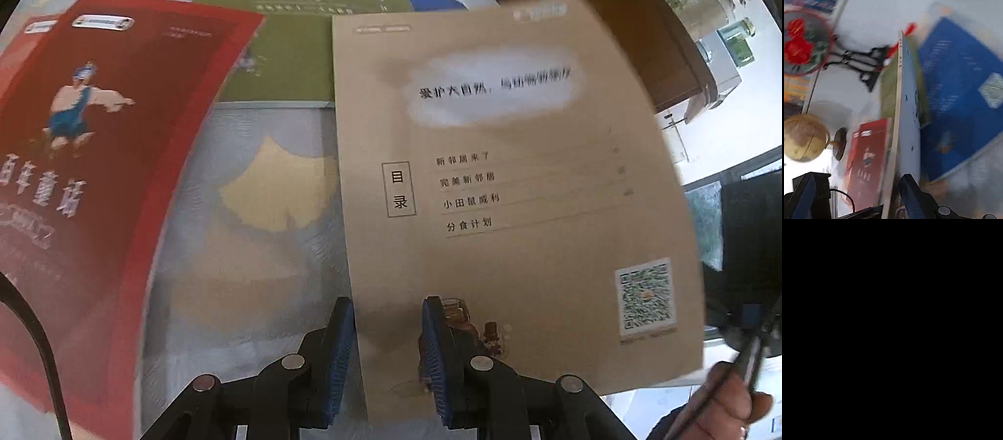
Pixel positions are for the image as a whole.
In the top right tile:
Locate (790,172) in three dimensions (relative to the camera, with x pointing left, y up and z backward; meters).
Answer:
(1.156, -0.704, -1.564)

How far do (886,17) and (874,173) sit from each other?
404 millimetres

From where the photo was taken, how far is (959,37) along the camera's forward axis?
0.23m

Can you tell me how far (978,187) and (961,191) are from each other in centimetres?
2.4

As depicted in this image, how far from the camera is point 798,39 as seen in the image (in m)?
0.38

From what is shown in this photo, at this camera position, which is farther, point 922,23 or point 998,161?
point 922,23

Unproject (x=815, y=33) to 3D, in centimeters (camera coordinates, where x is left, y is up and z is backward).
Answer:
(19.3, 21.0, -38.8)

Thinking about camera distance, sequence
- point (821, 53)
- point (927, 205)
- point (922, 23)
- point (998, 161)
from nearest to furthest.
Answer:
point (927, 205), point (998, 161), point (922, 23), point (821, 53)

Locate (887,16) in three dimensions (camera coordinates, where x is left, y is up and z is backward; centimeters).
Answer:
(0.3, 26.0, -42.6)

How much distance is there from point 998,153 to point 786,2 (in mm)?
588

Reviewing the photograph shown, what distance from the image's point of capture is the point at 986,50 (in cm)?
17.7

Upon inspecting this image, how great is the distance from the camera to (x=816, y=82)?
0.54 metres

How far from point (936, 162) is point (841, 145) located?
18.87 inches

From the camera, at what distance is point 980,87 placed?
0.575 ft

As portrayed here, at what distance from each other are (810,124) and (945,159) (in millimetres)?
489

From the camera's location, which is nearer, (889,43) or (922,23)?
(922,23)

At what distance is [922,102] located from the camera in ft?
0.88

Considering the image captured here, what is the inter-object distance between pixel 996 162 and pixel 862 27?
44.3 cm

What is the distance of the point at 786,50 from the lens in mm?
380

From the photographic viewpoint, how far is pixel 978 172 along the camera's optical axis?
0.16m

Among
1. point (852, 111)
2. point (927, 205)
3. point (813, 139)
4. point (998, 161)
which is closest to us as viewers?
point (927, 205)

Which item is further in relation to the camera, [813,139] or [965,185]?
[813,139]

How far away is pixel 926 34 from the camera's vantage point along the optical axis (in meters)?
0.32
